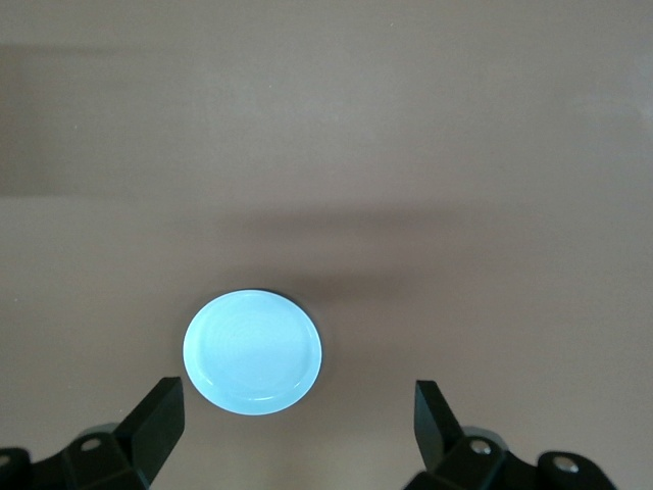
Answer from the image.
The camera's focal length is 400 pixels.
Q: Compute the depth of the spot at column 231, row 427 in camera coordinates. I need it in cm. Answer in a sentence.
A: The range from the camera to the spot at column 231, row 427 is 58 cm.
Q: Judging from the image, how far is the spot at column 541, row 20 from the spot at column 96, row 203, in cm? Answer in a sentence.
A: The straight-line distance between the spot at column 541, row 20 and the spot at column 96, row 203 is 59 cm.
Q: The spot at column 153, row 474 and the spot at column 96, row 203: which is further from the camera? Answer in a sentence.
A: When the spot at column 153, row 474 and the spot at column 96, row 203 are compared by camera distance, the farther is the spot at column 96, row 203.
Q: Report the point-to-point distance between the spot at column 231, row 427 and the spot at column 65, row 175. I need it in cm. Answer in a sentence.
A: From the spot at column 231, row 427 to the spot at column 65, row 175 it is 41 cm.
